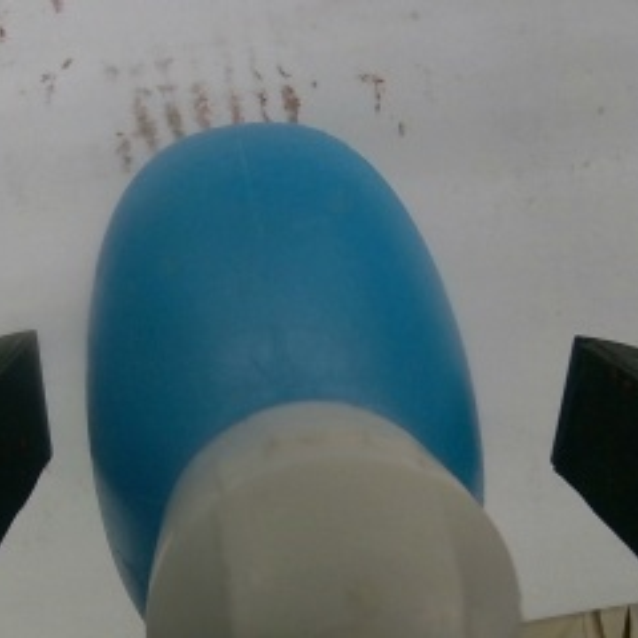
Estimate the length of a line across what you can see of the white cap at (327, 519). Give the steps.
Actual span ≈ 2.4 cm
Opposite edges: (166, 519), (487, 519)
Apparent span = 487 − 166 = 321 px
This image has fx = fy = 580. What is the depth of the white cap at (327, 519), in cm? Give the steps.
Distance from the camera = focal length × actual span / apparent span = 580 × 2.4 / 321 = 4.3 cm
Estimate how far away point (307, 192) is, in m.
0.073
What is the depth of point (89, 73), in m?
0.216
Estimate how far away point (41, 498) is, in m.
0.242
